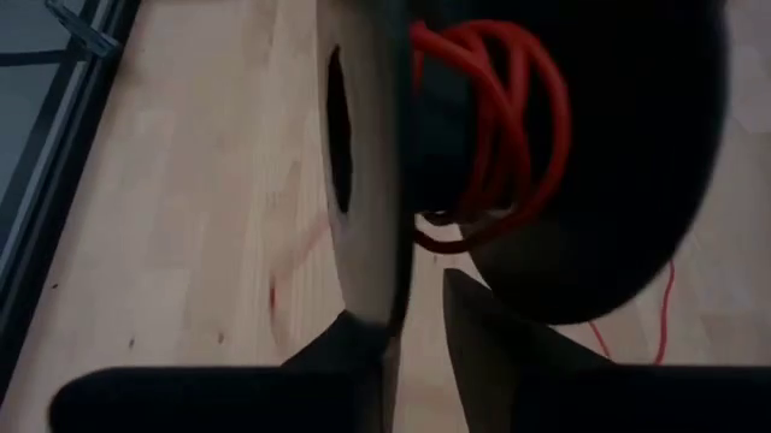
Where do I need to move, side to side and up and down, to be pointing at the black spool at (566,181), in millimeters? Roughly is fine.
That's 19 mm to the right and 40 mm up.

